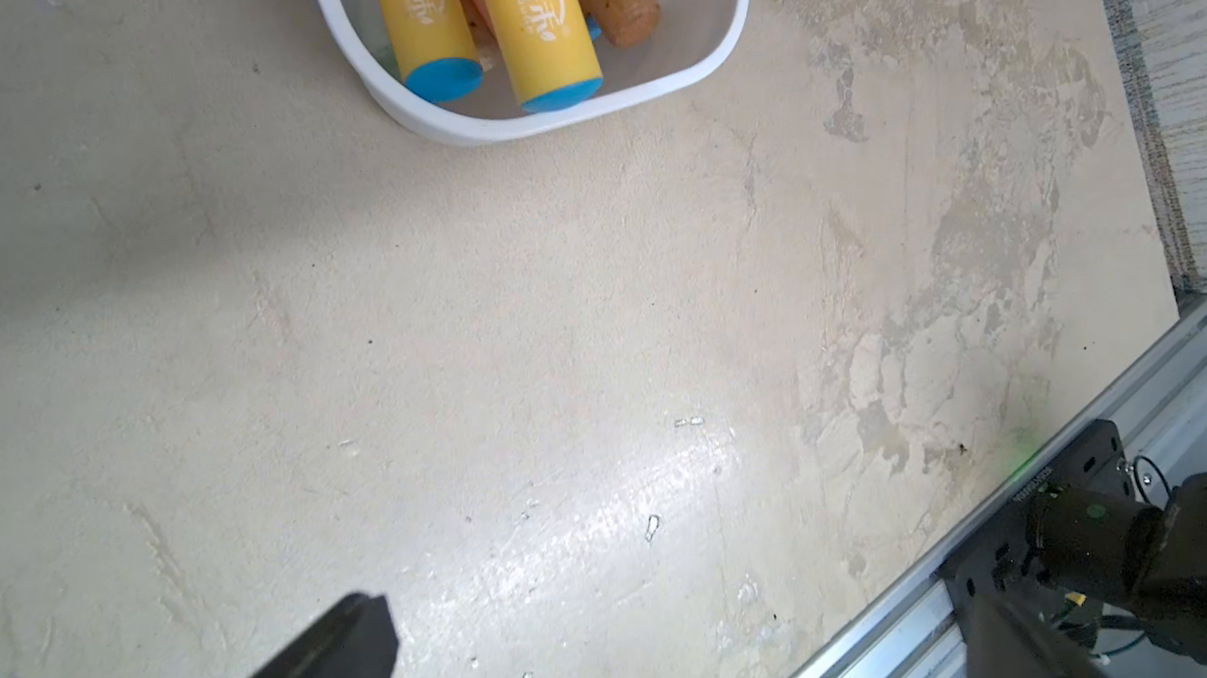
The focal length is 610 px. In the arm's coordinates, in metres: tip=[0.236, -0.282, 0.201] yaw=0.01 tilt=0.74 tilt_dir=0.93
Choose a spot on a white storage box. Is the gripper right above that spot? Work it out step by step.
White storage box: at (690, 44)
Where the gripper would land: (473, 450)
Error right in the picture: about 0.074 m
Error up in the picture: about 0.158 m
Picture right, in the arm's axes = (cos(yaw), sin(yaw)) = (cos(0.01), sin(0.01)) = (1.000, 0.010)
Picture up, in the arm's axes = (-sin(yaw), cos(yaw)) = (-0.010, 1.000)
Move = error right * picture right + error up * picture up = 0.074 * (1.000, 0.010) + 0.158 * (-0.010, 1.000) = (0.072, 0.159) m
Goal = tip + move = (0.236, -0.282) + (0.072, 0.159) = (0.308, -0.123) m
Length of the move = sqrt(0.072^2 + 0.159^2) = 0.175 m
Lined up (within 0.02 m)? 0.175 >= 0.02, so no
